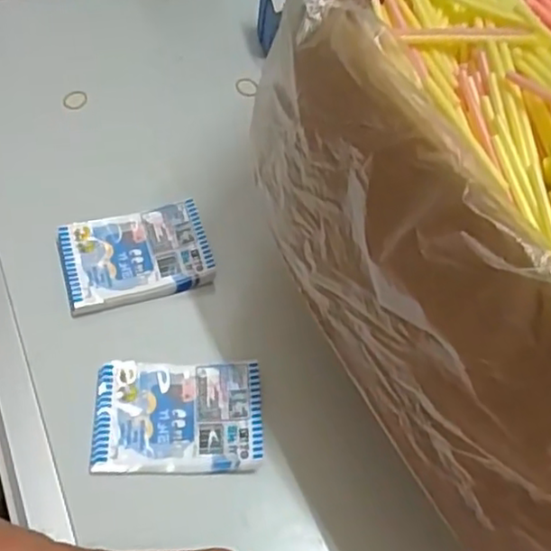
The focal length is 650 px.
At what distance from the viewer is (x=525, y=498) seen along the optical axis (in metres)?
0.258

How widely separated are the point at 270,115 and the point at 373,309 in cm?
11.4

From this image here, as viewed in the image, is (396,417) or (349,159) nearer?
(349,159)

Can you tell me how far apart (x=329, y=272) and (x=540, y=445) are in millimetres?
121

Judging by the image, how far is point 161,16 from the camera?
24.85 inches

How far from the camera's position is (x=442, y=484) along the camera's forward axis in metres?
0.294

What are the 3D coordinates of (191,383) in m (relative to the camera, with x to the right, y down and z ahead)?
(-0.057, 0.073, 0.441)

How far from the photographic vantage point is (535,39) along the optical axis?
0.951 ft

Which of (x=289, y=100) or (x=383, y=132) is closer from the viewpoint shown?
(x=383, y=132)

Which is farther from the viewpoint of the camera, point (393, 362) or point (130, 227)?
point (130, 227)

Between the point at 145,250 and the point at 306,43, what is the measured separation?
23.6cm

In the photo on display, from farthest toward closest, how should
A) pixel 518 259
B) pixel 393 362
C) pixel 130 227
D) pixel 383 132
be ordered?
1. pixel 130 227
2. pixel 393 362
3. pixel 383 132
4. pixel 518 259

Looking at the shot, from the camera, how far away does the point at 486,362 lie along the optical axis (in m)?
0.256

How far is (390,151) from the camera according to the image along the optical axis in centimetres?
25.9

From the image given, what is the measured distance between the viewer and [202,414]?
1.417 feet

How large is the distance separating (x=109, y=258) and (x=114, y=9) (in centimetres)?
29.2

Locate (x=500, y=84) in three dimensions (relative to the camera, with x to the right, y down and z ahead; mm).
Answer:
(96, -82, 284)

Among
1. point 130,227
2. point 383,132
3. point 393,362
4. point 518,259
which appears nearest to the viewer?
point 518,259

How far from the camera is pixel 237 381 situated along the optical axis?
0.442 metres

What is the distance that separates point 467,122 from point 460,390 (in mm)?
114

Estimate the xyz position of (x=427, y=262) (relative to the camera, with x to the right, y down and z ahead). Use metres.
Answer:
(0.059, -0.005, 0.258)

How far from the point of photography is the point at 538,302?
0.235m
